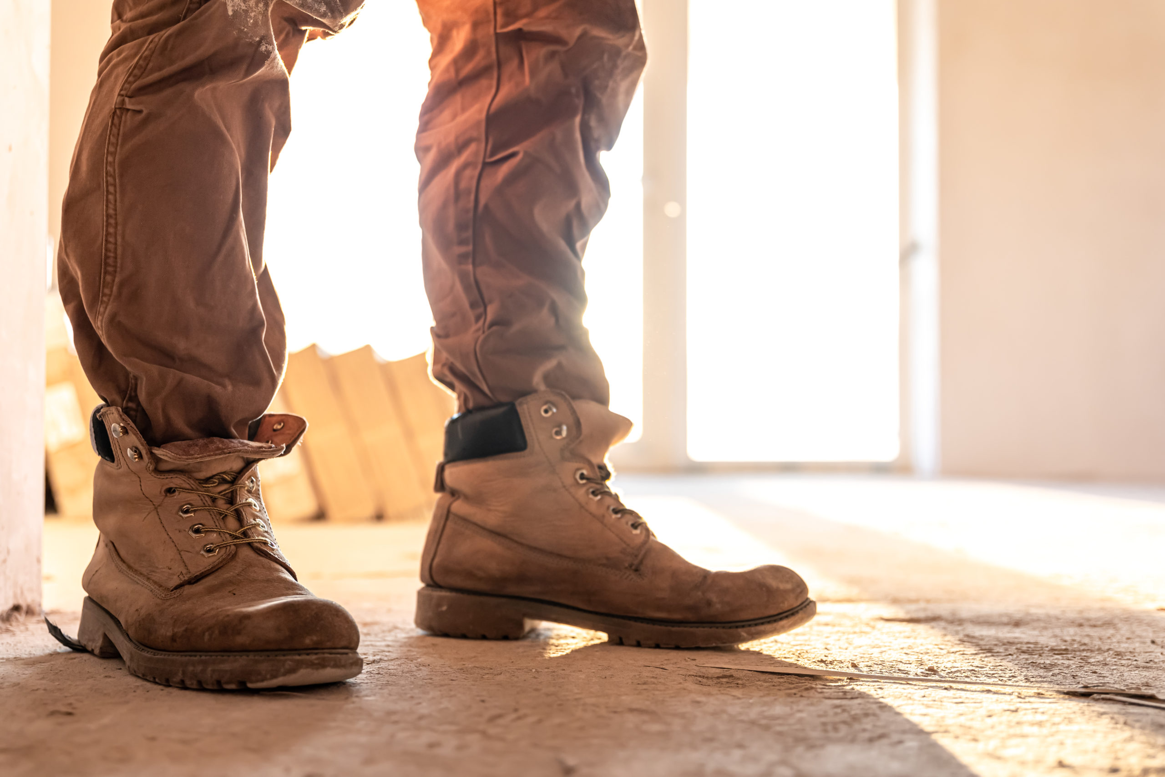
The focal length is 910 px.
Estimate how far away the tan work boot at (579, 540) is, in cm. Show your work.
Edge pixels: (417, 590), (816, 607)
Actual size ≈ 35.4 cm
Apparent size = √((816 - 417)² + (607 - 590)²) = 399 px
Distance from the camera = focal length × actual size / apparent size = 910 × 35.4 / 399 = 80.7 cm
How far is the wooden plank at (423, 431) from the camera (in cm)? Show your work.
Edge pixels: (387, 362), (431, 491)
Actual size ≈ 33.3 cm
Apparent size = √((431 - 387)² + (491 - 362)²) = 136 px
Distance from the camera = focal length × actual size / apparent size = 910 × 33.3 / 136 = 222.8 cm
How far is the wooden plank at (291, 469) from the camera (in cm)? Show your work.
Edge pixels: (277, 393), (316, 517)
Actual size ≈ 31.2 cm
Apparent size = √((316 - 277)² + (517 - 393)²) = 130 px
Distance from the camera = focal length × actual size / apparent size = 910 × 31.2 / 130 = 218.4 cm
